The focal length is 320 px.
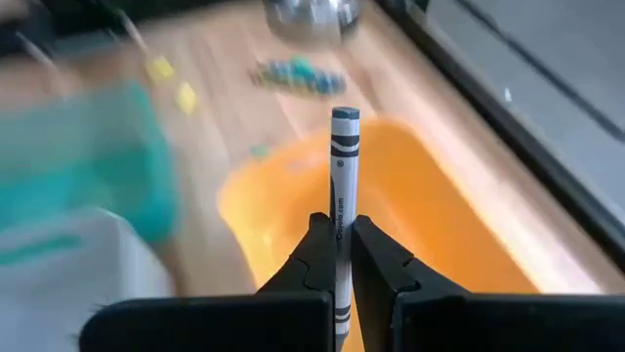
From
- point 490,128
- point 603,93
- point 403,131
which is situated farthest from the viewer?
point 603,93

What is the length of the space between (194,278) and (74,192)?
144mm

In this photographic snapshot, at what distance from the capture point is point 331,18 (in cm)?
36.9

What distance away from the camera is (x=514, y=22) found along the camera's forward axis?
1.820 meters

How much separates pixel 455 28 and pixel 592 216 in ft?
6.023

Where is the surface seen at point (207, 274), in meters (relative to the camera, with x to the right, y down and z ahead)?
(-0.088, 0.078, 0.251)

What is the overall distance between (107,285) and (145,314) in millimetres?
259

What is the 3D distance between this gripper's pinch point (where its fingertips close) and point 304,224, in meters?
0.162

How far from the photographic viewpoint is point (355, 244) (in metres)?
0.086

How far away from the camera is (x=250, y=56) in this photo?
1.249 feet

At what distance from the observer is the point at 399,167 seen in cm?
24.6

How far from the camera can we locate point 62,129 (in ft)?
0.914

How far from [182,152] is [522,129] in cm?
33.5

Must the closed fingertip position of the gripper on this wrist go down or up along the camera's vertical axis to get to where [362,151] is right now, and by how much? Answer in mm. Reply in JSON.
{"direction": "up", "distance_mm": 38}

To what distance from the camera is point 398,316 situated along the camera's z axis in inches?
2.21

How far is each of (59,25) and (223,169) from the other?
0.951 ft

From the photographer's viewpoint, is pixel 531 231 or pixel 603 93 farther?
pixel 603 93

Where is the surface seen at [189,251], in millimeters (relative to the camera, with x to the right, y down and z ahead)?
(-106, 63, 260)

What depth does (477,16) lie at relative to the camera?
184.8 cm

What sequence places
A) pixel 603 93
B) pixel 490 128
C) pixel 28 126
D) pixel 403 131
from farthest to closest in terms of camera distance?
pixel 603 93
pixel 490 128
pixel 28 126
pixel 403 131

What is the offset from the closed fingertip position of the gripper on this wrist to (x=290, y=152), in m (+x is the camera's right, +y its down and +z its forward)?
(-0.030, -0.035, 0.111)

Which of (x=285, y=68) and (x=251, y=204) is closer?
(x=251, y=204)

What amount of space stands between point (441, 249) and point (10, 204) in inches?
14.48

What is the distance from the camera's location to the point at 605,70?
1.616m

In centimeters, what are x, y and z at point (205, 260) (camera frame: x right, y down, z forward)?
(-9.2, 6.9, 25.6)

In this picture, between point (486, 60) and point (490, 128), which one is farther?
point (486, 60)

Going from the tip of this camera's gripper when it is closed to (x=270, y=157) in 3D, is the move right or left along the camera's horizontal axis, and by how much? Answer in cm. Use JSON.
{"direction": "left", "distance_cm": 4.3}
